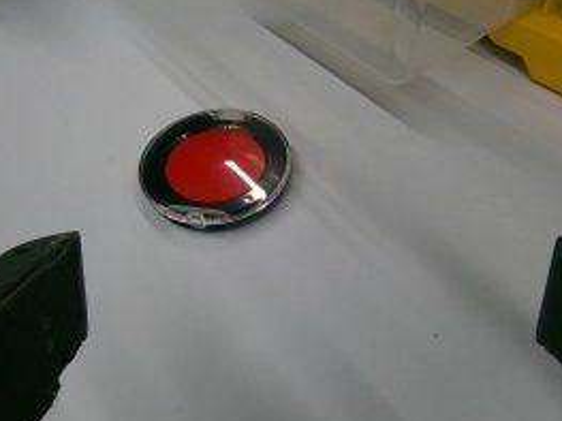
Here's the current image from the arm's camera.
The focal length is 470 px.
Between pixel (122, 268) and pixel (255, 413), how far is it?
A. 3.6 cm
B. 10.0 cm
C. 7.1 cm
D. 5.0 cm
C
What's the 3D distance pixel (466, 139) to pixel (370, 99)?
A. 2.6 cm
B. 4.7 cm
B
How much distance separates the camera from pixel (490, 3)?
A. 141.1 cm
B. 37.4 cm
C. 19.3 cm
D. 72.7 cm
C
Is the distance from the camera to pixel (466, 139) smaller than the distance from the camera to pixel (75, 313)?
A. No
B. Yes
A
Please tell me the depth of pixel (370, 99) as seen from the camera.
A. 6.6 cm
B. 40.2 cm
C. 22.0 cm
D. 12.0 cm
C
